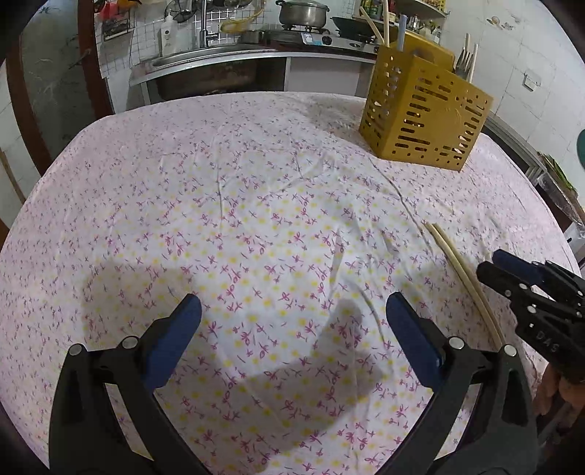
Prompt: How far does point x=306, y=265 lie from the point of view of this shot? Give it in cm.
Response: 14.6 centimetres

Prompt: Quick one: depth of point x=347, y=330? Give it in cm.
Response: 12.2 centimetres

Prompt: Which is the more distant of point x=299, y=330 and point x=293, y=417?
Response: Point x=299, y=330

Prompt: What depth would a depth sensor at the camera report for point x=387, y=250? Give it in cm.
Response: 15.9 centimetres

Prompt: depth from camera for point x=147, y=90
Give it in cm.
Response: 51.5 centimetres

